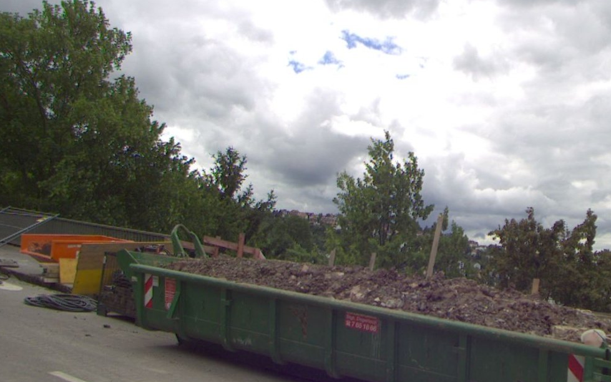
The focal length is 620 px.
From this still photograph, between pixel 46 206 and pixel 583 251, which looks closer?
pixel 583 251

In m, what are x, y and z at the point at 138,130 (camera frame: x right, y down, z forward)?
(-5.57, -1.93, 22.66)

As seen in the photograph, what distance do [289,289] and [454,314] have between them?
7.04ft

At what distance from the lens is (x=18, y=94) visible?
24.9 meters

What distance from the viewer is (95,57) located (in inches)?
985

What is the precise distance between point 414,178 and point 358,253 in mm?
3504

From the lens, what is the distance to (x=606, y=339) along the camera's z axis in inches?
184

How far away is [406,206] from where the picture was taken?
18.9m

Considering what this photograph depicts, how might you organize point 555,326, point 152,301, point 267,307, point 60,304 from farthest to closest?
point 60,304 > point 152,301 > point 267,307 > point 555,326

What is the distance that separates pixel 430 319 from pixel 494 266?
12557 millimetres

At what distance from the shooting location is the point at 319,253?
795 inches

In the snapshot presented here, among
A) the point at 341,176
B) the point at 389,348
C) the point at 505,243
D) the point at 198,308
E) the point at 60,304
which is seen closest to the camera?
the point at 389,348

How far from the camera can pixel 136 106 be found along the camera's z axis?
78.1 ft

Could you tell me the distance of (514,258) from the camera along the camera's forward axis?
53.2ft

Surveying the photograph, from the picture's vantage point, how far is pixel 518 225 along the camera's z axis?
17.1 metres

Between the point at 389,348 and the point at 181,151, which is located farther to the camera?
the point at 181,151

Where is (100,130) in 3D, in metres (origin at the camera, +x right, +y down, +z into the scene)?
(-7.09, -1.97, 23.66)

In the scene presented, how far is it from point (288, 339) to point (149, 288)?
2.29 m

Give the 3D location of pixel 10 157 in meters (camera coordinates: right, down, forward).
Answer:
(-10.75, -1.10, 25.29)

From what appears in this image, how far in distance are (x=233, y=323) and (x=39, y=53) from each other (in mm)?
21892

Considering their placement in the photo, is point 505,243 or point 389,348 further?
point 505,243

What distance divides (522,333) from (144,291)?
4679 mm

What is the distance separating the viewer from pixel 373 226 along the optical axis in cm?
2132
